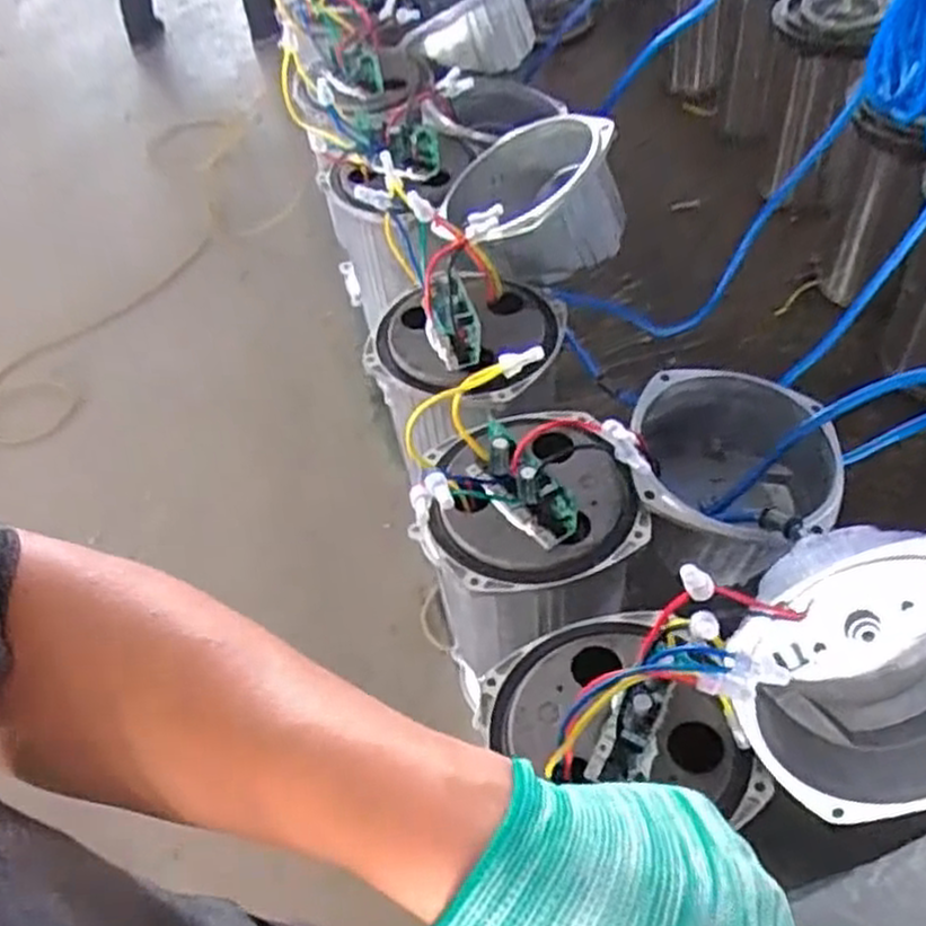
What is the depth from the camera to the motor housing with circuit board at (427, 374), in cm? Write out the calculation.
Opposite edges: (377, 388), (564, 312)
Actual size parallel to the image plane ≈ 14.4 cm
Apparent size = √((564 - 377)² + (388 - 312)²) = 202 px
Focal length ≈ 850 px
Distance = focal length × actual size / apparent size = 850 × 14.4 / 202 = 60.6 cm
